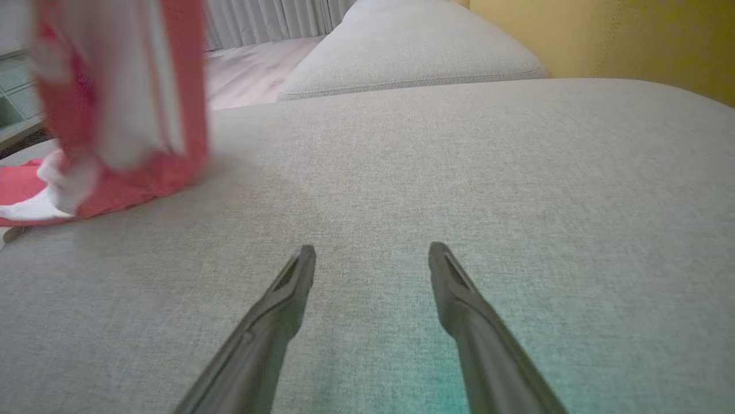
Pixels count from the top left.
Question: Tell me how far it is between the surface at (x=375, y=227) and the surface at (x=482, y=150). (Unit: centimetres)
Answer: About 11.1 centimetres.

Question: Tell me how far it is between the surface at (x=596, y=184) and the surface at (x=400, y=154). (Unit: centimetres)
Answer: About 13.2 centimetres.

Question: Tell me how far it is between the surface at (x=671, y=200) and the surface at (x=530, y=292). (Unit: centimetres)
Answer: About 11.8 centimetres.

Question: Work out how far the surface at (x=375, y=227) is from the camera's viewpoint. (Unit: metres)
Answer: 0.171 metres.

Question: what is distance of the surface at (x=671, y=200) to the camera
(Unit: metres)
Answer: Maybe 0.162 metres.

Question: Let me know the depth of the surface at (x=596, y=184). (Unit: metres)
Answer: It's 0.178 metres away.

